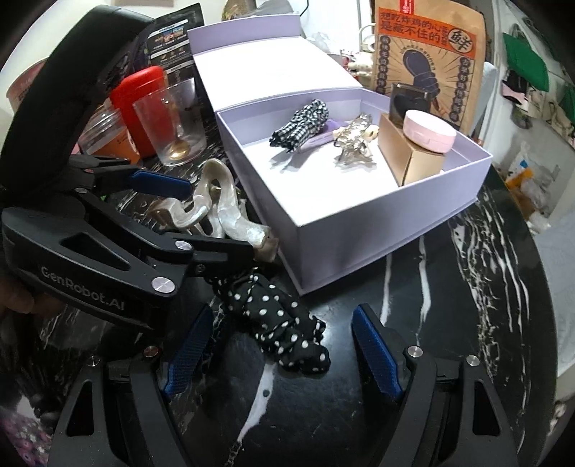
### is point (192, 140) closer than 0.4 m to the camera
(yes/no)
Yes.

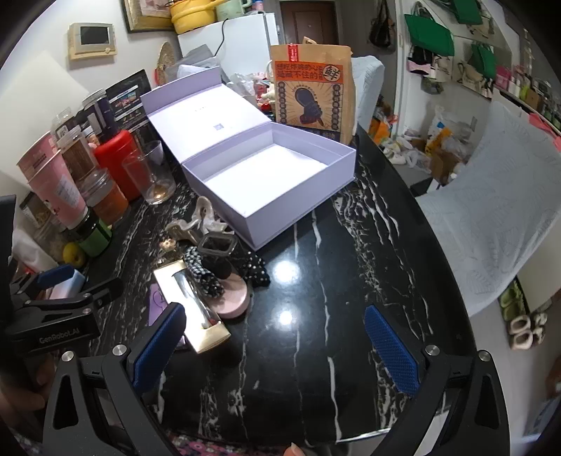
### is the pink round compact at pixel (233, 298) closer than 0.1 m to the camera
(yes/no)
No.

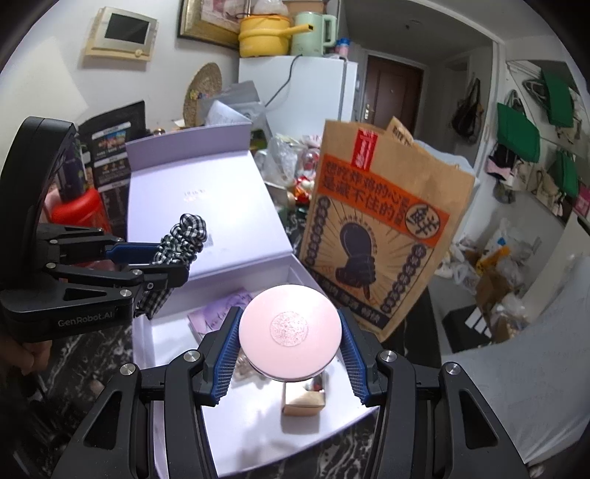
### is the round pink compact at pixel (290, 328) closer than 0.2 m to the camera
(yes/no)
Yes.

